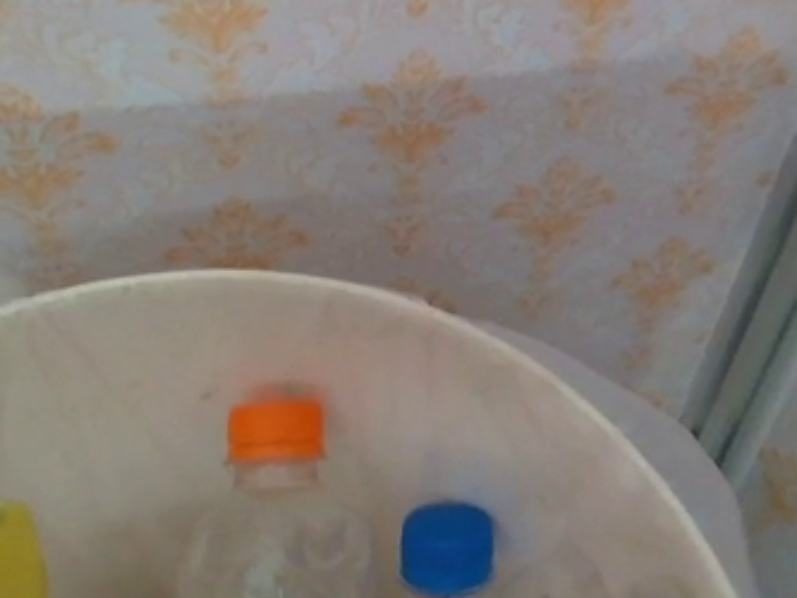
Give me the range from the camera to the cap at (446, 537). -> 11.7 in.
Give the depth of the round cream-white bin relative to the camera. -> 11.2 in.
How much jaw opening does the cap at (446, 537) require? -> 1.1 in.
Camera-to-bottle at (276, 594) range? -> 10.7 in.
